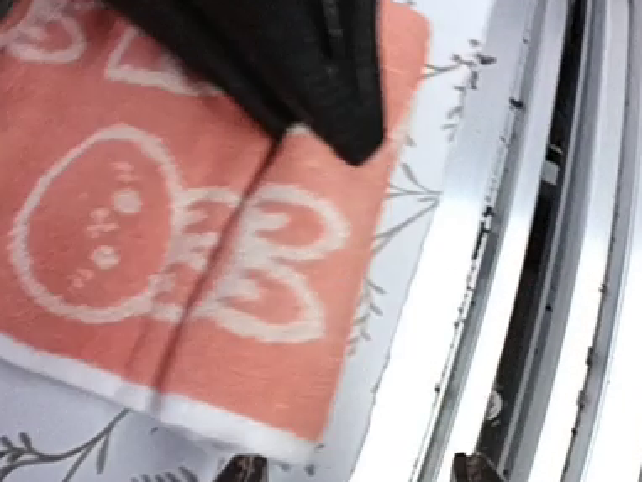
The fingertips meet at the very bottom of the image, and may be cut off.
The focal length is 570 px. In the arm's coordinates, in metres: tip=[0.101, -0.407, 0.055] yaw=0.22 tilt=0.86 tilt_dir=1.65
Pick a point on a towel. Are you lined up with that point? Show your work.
Towel: pixel (69, 202)
Spot straight below the gripper: (329, 462)
Gap right in the picture ≈ -0.071 m
Gap up in the picture ≈ 0.060 m
Picture right, in the arm's axes = (cos(yaw), sin(yaw)) = (cos(0.22), sin(0.22)) = (0.976, 0.218)
Picture up, in the arm's axes = (-sin(yaw), cos(yaw)) = (-0.218, 0.976)
Move = gap right · picture right + gap up · picture up = -0.071 · (0.976, 0.218) + 0.060 · (-0.218, 0.976) = (-0.082, 0.043) m
New position = tip + move = (0.101, -0.407) + (-0.082, 0.043) = (0.019, -0.364) m
Distance to move = √((-0.082)² + 0.043²) = 0.093 m
Lined up (within 0.02 m)? 0.093 ≥ 0.02, so no
